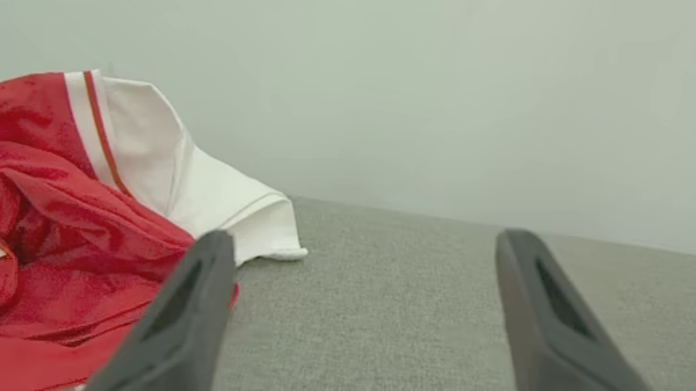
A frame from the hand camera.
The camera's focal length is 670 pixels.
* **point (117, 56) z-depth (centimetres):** 59.8
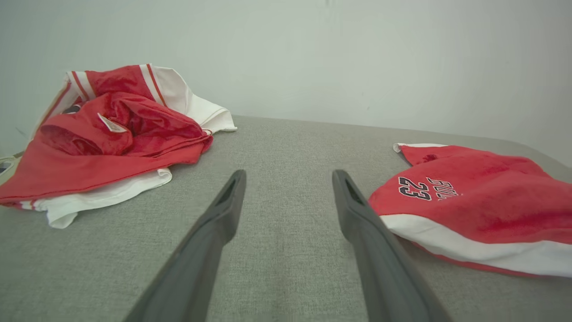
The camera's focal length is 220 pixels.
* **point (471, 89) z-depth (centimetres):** 62.9
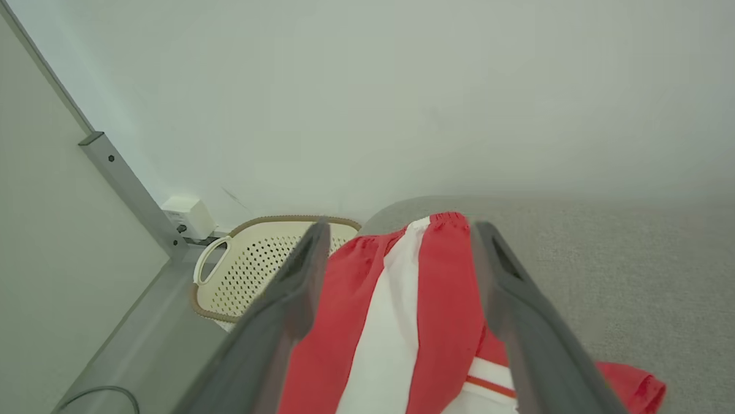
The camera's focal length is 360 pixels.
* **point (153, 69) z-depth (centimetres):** 54.6
